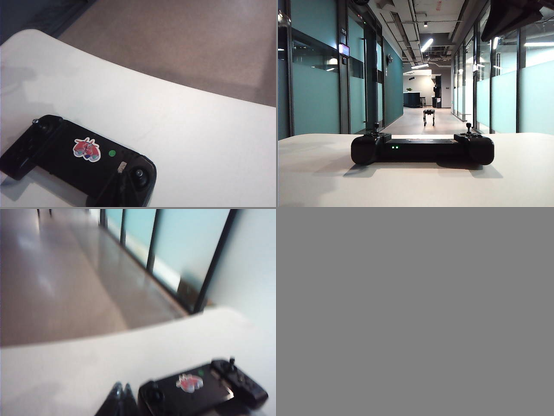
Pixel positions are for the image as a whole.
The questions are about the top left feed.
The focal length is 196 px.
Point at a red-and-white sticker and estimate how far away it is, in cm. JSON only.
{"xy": [86, 149], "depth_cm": 29.1}
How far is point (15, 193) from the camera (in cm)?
29.0
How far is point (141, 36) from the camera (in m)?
1.573
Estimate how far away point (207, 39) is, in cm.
150.5
